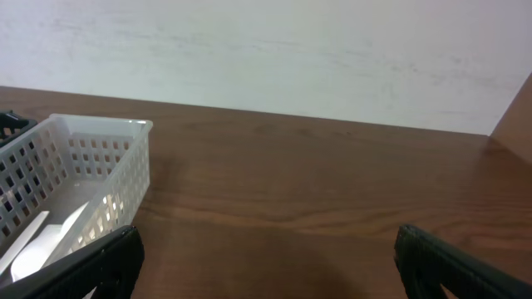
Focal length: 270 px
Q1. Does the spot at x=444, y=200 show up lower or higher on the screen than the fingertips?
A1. higher

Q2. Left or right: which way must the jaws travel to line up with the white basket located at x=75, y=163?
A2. left

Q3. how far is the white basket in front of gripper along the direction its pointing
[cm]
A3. approx. 23.2 cm

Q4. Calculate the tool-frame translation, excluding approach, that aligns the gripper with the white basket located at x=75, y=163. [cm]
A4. left 24.5 cm, down 9.0 cm

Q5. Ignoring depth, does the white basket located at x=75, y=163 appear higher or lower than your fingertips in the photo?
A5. higher

